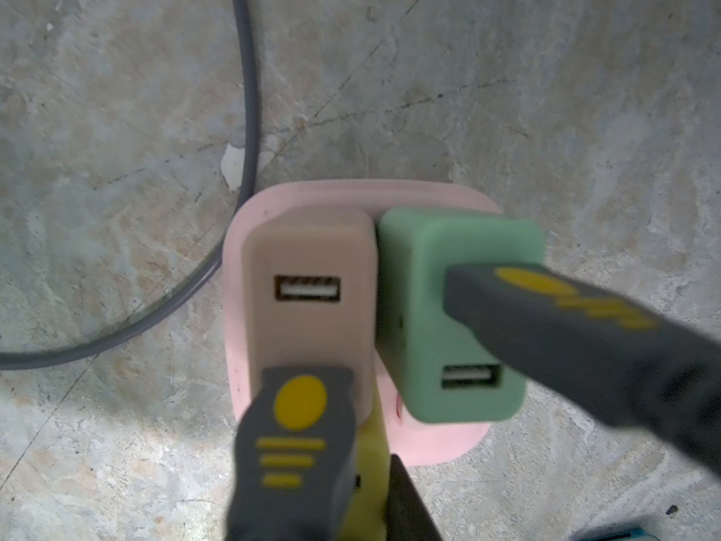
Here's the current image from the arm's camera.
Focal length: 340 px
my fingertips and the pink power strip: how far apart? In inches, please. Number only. 1.9
